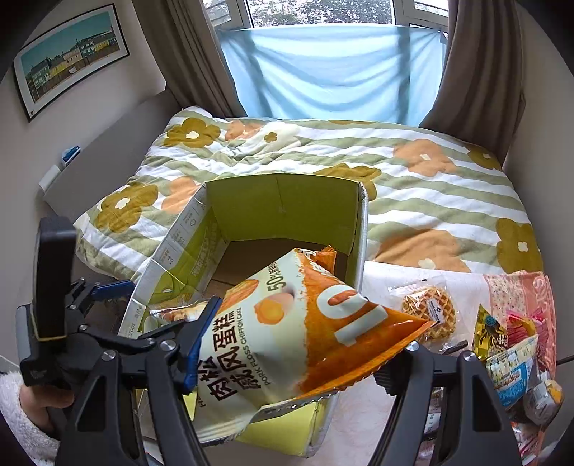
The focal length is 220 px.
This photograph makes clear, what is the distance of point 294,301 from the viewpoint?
3.34 inches

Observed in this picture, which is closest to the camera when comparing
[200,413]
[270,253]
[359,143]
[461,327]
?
[200,413]

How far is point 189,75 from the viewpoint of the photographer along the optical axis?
1028 mm

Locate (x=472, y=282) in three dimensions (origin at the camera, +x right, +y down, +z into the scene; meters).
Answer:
(0.305, 0.063, 0.266)

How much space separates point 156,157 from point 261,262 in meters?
0.895

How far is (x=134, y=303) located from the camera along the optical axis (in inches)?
8.86

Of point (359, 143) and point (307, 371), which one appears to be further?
point (359, 143)

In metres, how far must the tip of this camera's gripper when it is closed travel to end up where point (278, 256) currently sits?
0.234

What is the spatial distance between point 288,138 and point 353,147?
294 mm

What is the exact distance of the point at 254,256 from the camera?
377 millimetres

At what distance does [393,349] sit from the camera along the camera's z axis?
0.066 metres

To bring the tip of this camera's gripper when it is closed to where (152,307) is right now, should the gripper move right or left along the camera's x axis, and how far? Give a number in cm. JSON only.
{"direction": "left", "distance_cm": 18.7}

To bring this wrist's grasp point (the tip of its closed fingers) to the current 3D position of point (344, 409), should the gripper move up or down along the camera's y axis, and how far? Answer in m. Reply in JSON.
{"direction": "down", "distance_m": 0.172}

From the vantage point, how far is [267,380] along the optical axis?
0.069 meters

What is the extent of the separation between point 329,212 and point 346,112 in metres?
1.163

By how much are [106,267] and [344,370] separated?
0.871 meters

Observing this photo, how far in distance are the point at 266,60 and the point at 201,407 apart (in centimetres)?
151.5

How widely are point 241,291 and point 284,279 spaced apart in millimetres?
25

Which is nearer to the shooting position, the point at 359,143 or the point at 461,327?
the point at 461,327

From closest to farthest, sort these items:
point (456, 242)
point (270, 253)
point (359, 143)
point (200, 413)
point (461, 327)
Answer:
point (200, 413) < point (461, 327) < point (270, 253) < point (456, 242) < point (359, 143)

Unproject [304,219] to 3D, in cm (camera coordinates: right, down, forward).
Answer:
(2.5, -3.9, 34.3)

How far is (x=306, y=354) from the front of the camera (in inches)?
2.76

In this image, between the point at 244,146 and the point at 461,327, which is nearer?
the point at 461,327

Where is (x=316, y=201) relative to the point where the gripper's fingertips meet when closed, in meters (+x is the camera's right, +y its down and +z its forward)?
(0.041, -0.099, 0.184)

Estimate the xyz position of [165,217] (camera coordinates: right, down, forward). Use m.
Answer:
(-0.443, -0.097, 0.709)

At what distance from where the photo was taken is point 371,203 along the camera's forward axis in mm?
629

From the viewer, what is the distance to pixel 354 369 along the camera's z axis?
66 millimetres
